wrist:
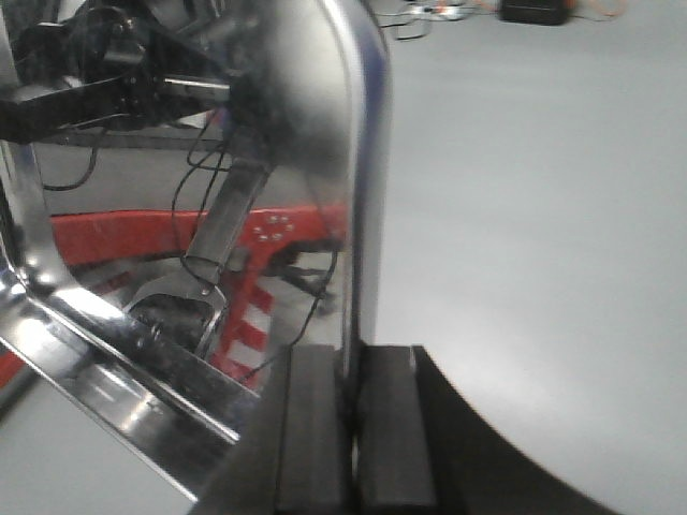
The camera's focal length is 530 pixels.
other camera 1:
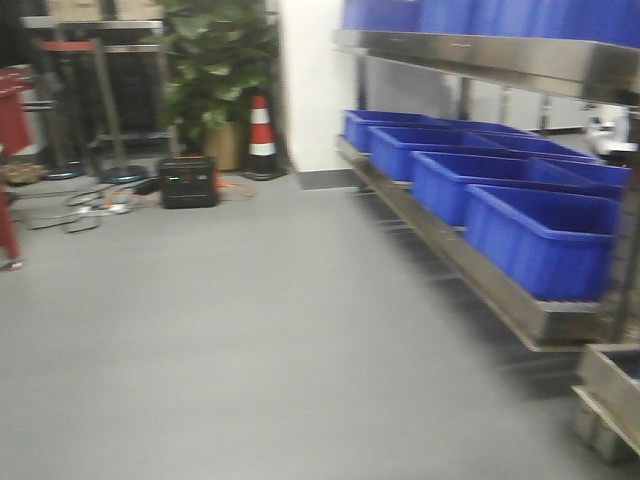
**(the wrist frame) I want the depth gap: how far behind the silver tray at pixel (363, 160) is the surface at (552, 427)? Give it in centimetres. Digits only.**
103

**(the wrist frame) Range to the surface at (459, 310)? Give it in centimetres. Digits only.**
141

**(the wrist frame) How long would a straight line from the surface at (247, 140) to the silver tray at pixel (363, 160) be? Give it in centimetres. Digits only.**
9

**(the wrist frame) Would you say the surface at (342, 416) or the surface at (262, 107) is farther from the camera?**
surface at (262, 107)

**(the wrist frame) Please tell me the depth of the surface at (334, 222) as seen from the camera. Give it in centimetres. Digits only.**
14

